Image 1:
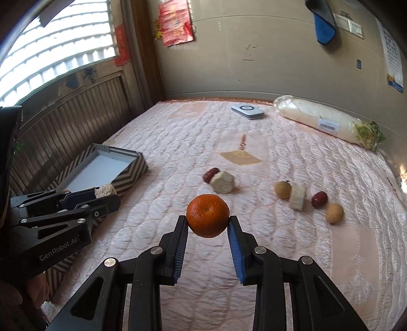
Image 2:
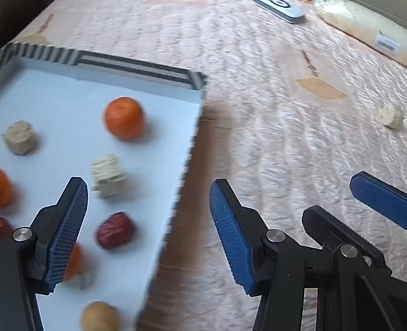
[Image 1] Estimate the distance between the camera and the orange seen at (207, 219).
~10.7 cm
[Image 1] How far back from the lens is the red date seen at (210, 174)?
~22.9 cm
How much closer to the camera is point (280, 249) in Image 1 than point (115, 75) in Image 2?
8.5 cm
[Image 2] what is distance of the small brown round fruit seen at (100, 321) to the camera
~12.1 cm
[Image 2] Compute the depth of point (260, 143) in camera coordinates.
~23.7 cm
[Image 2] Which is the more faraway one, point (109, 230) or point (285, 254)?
point (109, 230)
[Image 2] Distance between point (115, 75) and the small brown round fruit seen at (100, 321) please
~21.0 cm
